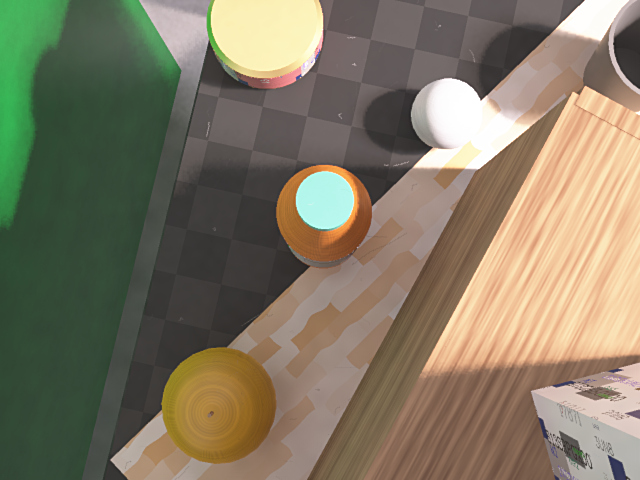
Q: Find the real distance, not the image one, between the ball near (446, 114) and the bottle near (324, 214).
A: The distance of the ball near (446, 114) from the bottle near (324, 214) is about 6.7 in.
Q: Who's farther from the camera here, the ball near (446, 114) or the bottle near (324, 214)?
A: In terms of distance to the camera, between the ball near (446, 114) and the bottle near (324, 214) the larger belongs to the ball.
Q: From where the camera sits, does point (76, 37) lie nearer than point (431, 96)?
A: no
Q: Work out which of point (52, 299) and point (286, 261) is closer to the camera.
A: Of point (52, 299) and point (286, 261), the camera is closer to point (286, 261).
Q: How far back is point (7, 342) relative to point (422, 251), as seen by the camera?
A: Point (7, 342) sits deeper in the scene than point (422, 251), by 10.5 in.
Q: From the camera's point of view, is point (622, 15) more than 9 in away?
A: yes
Q: Estimate how far point (76, 37) lies from point (622, 15) in the physical scene.
A: A string stretched from point (622, 15) to point (76, 37) would measure 23.0 in.
